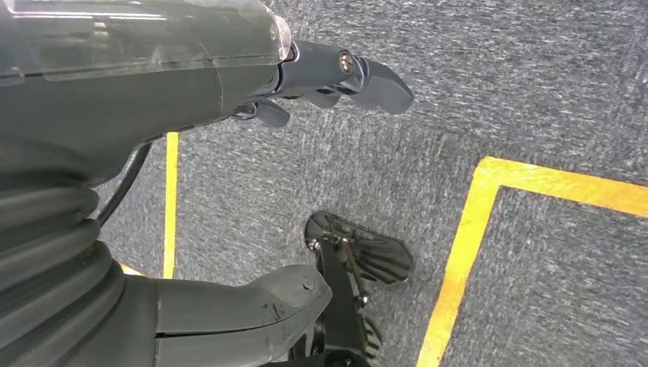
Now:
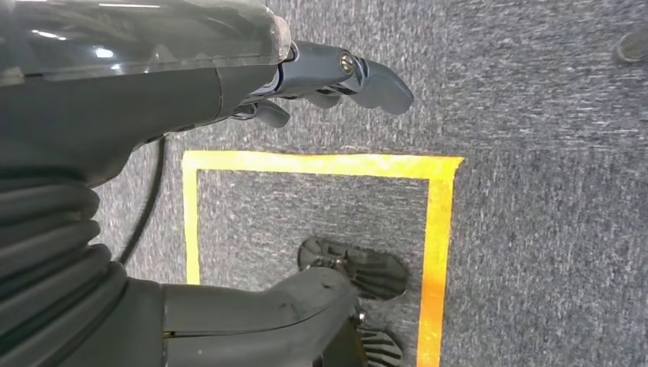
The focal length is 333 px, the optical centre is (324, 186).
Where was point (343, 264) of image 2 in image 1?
[349, 242]
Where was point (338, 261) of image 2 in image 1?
[345, 240]
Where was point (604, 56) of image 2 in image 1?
out of view
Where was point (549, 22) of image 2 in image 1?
out of view
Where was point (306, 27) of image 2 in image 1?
out of view
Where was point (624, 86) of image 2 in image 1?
out of view
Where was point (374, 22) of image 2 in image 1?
out of view
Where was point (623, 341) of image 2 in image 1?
out of view
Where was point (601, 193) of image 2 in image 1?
out of view
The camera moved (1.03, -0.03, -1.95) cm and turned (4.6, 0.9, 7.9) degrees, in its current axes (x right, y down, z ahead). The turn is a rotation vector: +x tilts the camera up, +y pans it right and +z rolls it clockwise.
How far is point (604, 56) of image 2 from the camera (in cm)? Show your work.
Same point in image 1: out of view, so can't triangulate
Estimated depth ≈ 30.5 cm
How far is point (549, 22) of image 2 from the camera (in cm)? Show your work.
Same point in image 1: out of view, so can't triangulate
Estimated depth ≈ 31.6 cm
